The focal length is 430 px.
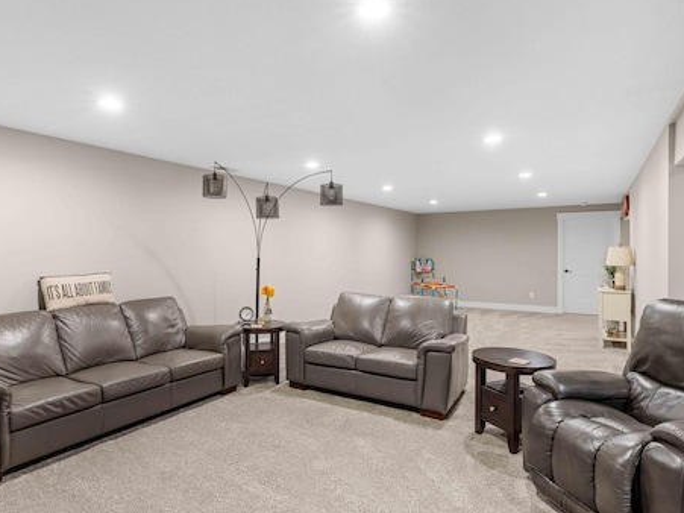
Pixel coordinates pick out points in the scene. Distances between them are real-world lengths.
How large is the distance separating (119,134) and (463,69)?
284 centimetres

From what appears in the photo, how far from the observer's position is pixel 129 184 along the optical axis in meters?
4.28

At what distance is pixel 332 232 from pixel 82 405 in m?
5.09

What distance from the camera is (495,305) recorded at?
32.5 feet

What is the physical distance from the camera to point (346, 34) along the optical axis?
6.89 ft

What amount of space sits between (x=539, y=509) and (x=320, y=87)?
2.68 metres

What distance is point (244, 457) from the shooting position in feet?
8.87

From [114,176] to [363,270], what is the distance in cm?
514

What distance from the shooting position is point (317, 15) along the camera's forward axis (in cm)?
194

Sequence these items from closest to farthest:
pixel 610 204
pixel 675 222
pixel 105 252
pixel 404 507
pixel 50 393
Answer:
pixel 404 507 < pixel 50 393 < pixel 675 222 < pixel 105 252 < pixel 610 204

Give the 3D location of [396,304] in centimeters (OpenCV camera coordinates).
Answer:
(53, 47, 427)

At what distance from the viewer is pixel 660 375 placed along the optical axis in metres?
2.44

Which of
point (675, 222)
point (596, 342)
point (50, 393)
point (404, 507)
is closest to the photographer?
point (404, 507)

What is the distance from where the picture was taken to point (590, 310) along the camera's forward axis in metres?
9.09

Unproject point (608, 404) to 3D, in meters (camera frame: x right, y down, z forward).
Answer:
(1.50, 0.84, 2.49)

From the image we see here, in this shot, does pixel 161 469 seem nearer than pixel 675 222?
Yes

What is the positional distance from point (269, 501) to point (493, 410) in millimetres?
1650

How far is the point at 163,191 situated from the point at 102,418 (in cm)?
252

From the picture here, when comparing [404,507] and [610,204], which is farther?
[610,204]

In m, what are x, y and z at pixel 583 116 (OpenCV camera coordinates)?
(1.83, -1.06, 3.40)

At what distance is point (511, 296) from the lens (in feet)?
32.0

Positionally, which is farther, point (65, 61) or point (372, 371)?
point (372, 371)

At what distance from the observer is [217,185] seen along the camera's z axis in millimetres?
4107
